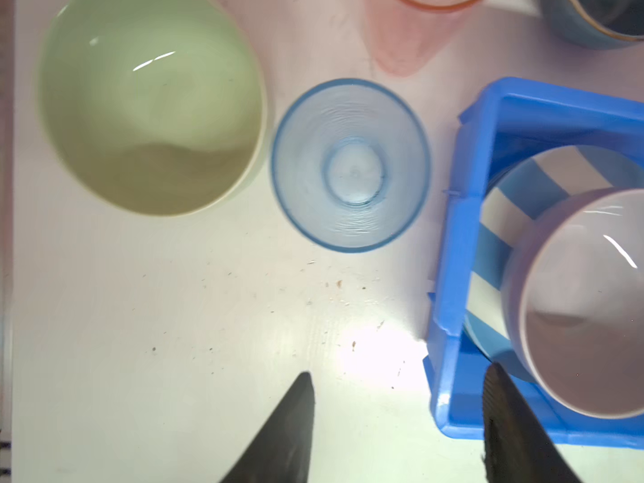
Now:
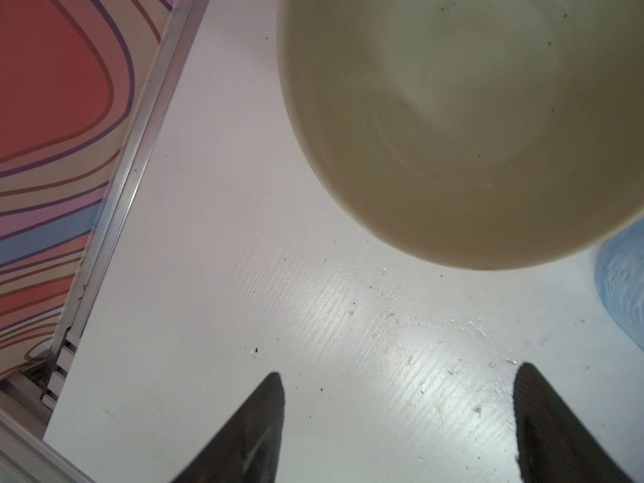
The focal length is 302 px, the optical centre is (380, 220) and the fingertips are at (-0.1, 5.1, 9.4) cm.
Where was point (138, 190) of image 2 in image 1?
[16, 301]
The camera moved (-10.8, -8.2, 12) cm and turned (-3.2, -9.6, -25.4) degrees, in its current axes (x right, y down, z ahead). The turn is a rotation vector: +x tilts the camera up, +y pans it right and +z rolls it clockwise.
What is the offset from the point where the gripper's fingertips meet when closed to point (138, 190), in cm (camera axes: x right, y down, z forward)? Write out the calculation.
In image 1: (16, 301)
Lens distortion: small, but non-square pixels can throw off triangulation
Depth by eye ~ 21.6 cm
Right of the camera ~ -17.4 cm
Down from the camera ~ -2.0 cm
Offset = (right, down, depth) - fingertips = (-17.4, -2.0, 21.6) - (-0.1, 5.1, 9.4) = (-17.3, -7.1, 12.2) cm
Would closing now pinch that exact spot? no
